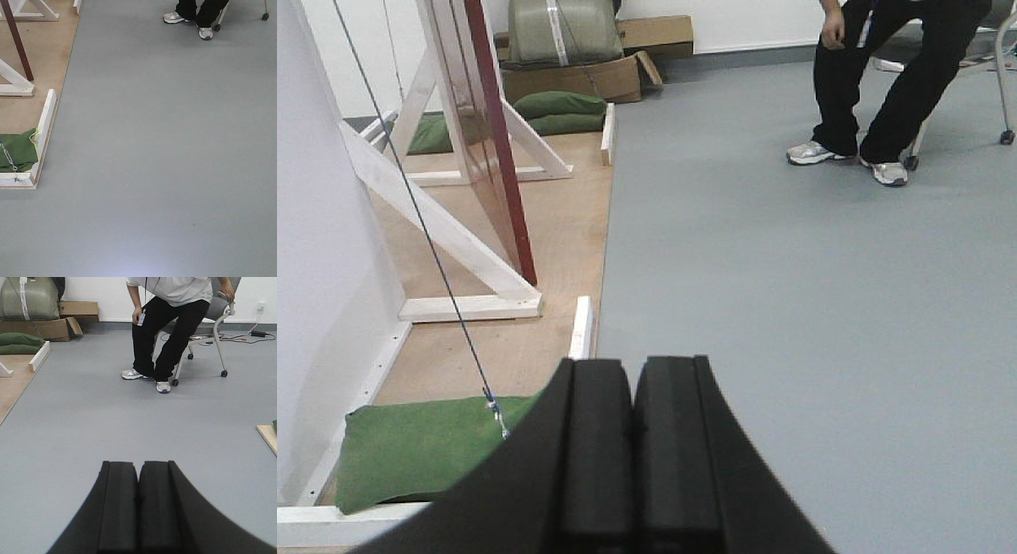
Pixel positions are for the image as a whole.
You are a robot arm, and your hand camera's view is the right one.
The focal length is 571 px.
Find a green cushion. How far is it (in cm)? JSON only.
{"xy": [416, 445], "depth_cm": 104.0}
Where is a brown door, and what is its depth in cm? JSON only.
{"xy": [500, 152], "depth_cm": 152.4}
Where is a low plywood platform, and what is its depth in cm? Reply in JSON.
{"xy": [548, 195], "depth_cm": 231.3}
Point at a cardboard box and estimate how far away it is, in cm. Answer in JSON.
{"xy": [588, 80], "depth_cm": 325.1}
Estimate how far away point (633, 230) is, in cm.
204.1
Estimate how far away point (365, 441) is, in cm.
105.7
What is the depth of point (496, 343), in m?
1.540
